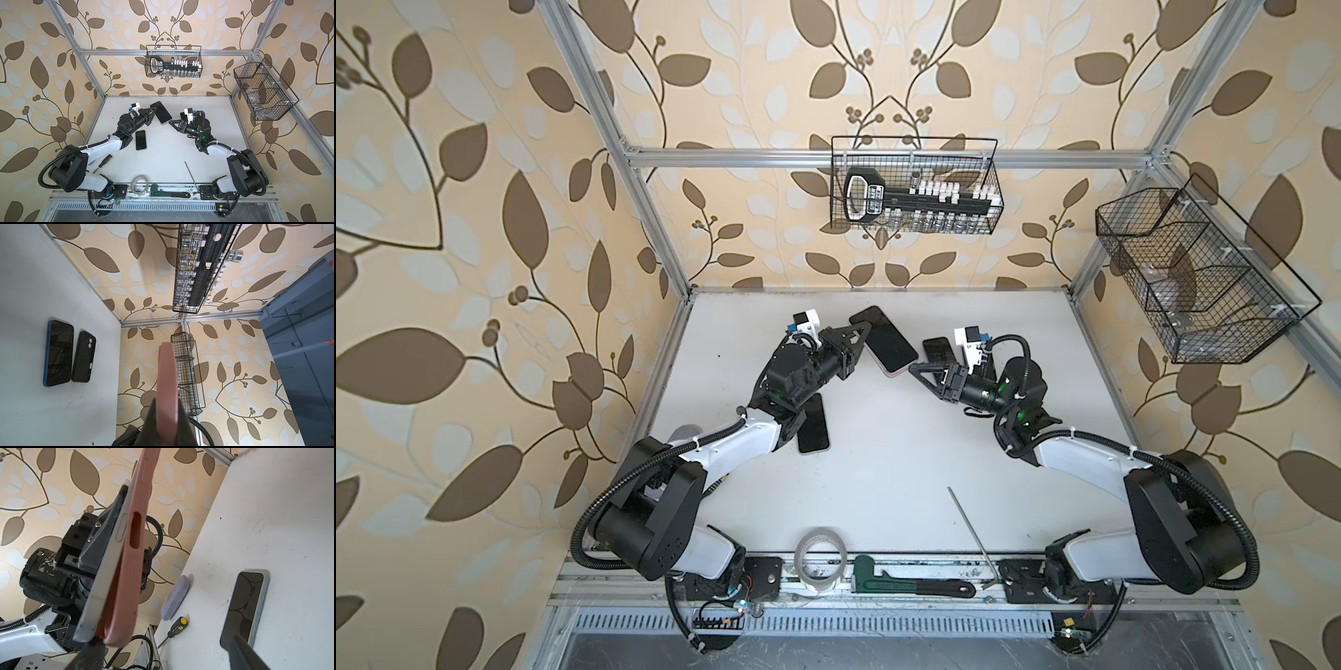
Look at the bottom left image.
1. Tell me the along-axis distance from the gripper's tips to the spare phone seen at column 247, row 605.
0.19 metres ahead.
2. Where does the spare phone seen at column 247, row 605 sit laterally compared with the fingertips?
Close to 0.15 metres to the right.
